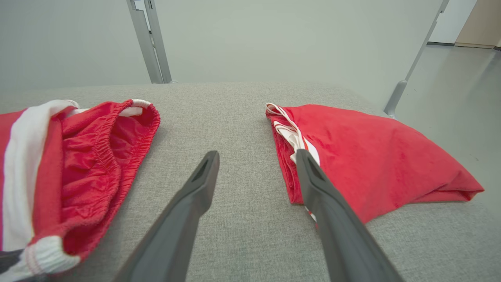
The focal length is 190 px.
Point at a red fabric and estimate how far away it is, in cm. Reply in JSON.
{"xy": [103, 144], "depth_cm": 18.2}
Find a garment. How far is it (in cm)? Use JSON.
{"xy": [75, 149], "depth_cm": 18.1}
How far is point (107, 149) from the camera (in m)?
0.181
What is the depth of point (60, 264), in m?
0.114
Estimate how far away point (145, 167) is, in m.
0.205
